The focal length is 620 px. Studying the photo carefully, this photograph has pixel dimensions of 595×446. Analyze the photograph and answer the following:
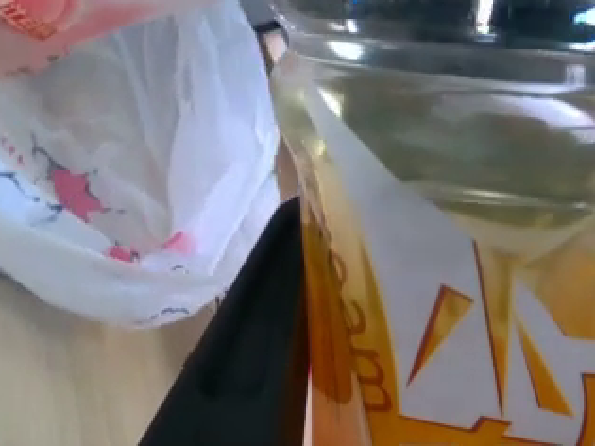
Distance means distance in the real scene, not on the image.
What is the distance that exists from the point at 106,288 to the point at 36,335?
0.04 metres

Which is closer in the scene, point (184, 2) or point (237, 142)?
point (184, 2)

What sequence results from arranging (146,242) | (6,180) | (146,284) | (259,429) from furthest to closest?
(146,242)
(146,284)
(6,180)
(259,429)

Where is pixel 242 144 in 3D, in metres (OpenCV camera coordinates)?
(-0.038, -0.056, 0.462)

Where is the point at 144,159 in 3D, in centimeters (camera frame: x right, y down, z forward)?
(-10.8, -4.5, 47.6)

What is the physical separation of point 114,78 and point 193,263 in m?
0.16

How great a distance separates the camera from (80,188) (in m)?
0.44

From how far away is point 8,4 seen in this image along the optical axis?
342 mm

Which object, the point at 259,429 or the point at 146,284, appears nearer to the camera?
the point at 259,429

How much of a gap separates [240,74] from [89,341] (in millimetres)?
211

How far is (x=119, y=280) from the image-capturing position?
326mm

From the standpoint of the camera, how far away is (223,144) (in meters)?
0.46

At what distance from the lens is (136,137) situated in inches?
18.77

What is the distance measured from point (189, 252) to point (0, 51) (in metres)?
0.15

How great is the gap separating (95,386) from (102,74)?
0.23m

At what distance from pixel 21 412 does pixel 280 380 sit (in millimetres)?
246

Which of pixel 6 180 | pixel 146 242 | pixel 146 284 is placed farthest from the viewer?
pixel 146 242

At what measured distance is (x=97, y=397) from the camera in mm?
360

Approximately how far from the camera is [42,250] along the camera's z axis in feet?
0.96

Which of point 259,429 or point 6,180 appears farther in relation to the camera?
point 6,180

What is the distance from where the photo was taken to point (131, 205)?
1.524 feet

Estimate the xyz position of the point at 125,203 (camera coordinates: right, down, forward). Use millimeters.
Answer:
(-118, -13, 464)

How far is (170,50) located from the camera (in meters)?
0.45
